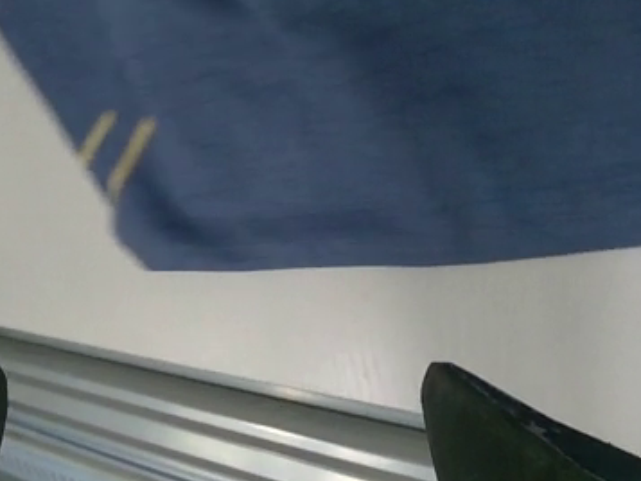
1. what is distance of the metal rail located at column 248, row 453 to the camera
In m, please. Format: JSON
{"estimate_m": 0.379}
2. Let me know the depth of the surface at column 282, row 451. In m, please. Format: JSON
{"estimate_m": 0.368}
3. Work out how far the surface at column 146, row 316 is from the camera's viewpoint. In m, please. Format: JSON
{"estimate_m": 0.364}
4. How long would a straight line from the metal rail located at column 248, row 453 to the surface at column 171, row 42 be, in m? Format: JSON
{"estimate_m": 0.222}
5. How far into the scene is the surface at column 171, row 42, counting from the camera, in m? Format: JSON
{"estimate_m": 0.271}
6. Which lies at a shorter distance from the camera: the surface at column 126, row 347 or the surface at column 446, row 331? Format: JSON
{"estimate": "surface at column 446, row 331"}
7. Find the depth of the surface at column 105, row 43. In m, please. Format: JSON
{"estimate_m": 0.287}
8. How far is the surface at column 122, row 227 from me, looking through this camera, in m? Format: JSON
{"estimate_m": 0.334}
